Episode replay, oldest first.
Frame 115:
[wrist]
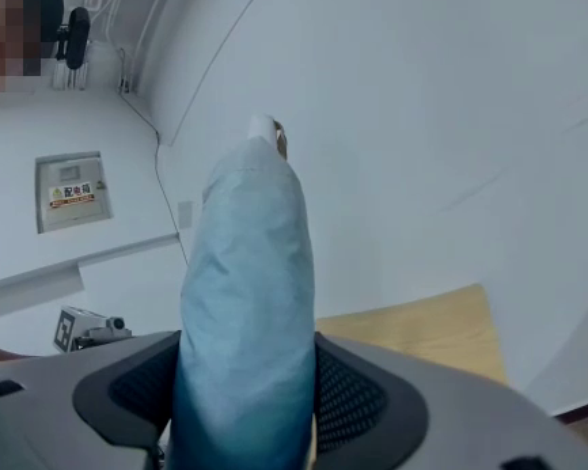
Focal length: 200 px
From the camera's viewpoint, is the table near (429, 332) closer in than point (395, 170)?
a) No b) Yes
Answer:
b) Yes
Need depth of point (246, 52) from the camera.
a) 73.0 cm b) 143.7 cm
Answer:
a) 73.0 cm
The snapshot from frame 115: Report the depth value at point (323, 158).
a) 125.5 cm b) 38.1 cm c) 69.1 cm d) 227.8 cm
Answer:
c) 69.1 cm
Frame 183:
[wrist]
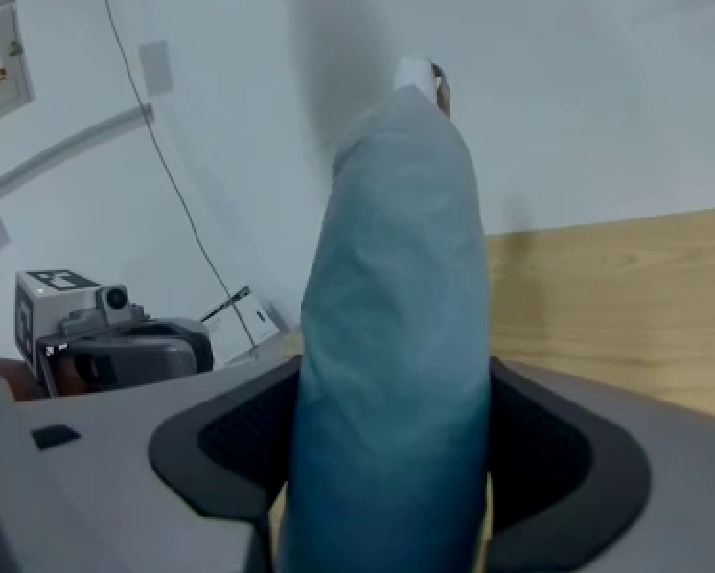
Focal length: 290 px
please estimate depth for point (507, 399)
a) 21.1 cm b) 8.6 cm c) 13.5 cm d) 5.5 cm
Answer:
b) 8.6 cm
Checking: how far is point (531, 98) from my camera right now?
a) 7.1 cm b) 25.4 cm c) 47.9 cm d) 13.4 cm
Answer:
b) 25.4 cm
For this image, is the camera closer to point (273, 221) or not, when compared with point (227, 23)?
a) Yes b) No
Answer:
b) No
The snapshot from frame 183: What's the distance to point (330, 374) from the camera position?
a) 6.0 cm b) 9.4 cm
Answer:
b) 9.4 cm
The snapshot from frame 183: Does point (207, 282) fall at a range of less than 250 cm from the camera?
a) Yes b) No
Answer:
a) Yes
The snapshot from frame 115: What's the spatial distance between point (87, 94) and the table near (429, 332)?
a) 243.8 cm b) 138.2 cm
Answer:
a) 243.8 cm
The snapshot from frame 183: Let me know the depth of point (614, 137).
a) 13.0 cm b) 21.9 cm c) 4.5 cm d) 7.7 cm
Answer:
b) 21.9 cm
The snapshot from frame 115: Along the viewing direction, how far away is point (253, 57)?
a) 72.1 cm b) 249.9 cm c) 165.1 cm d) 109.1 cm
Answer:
a) 72.1 cm
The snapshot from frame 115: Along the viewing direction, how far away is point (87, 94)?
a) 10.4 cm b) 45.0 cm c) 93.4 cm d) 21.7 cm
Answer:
c) 93.4 cm
